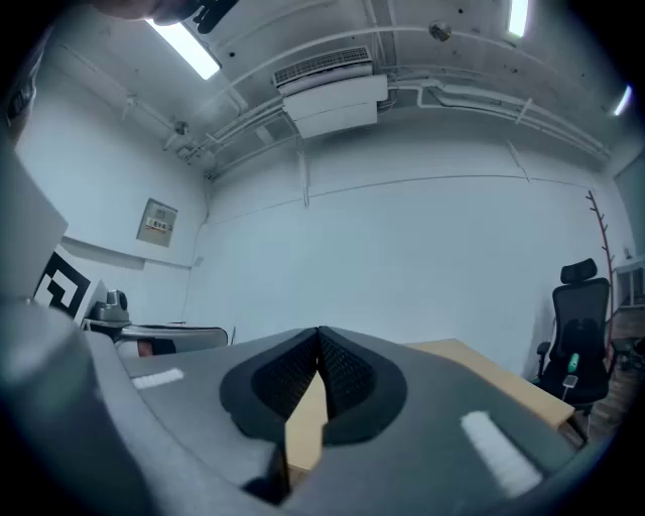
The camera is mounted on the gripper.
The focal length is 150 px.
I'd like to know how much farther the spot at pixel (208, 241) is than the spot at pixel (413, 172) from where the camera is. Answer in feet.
2.5 feet.
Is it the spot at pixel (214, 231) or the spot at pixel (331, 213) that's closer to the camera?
The spot at pixel (331, 213).
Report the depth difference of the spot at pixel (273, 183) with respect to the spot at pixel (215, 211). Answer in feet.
-1.1 feet.
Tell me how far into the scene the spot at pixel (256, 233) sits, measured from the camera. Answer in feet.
5.3 feet.
